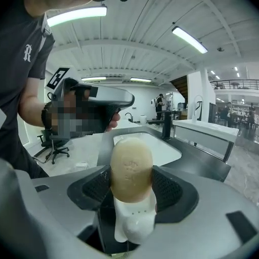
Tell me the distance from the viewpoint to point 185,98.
3.90 meters
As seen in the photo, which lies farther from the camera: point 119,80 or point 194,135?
point 119,80
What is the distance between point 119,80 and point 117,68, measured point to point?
0.99 meters
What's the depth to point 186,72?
2.39 meters
